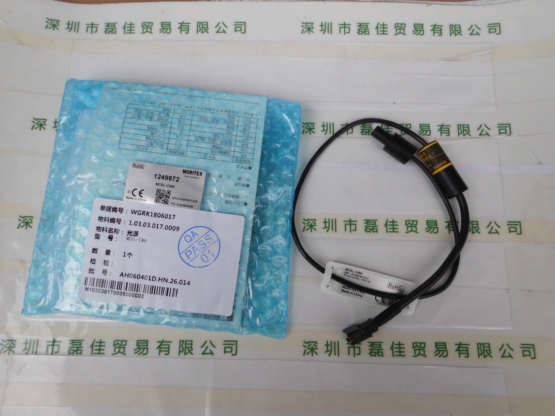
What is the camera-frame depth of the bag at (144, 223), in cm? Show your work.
Edges: (43, 200), (290, 223)
Physical span across the view ≈ 15.7 cm
Apparent span = √((290 - 43)² + (223 - 200)²) = 248 px
Focal length ≈ 420 px
Distance from the camera = focal length × physical span / apparent span = 420 × 15.7 / 248 = 26.6 cm
